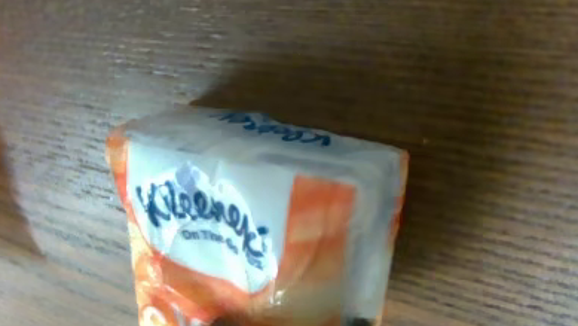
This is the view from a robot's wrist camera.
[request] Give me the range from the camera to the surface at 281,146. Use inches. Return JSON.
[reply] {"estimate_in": 3.1}
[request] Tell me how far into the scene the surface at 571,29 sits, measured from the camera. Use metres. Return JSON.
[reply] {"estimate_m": 0.070}
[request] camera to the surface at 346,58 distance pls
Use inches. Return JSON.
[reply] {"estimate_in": 3.4}
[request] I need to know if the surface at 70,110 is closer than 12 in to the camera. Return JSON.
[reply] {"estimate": true}
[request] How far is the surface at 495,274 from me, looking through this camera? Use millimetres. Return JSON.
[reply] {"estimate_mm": 89}
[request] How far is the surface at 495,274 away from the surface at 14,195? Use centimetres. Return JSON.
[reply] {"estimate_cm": 14.0}
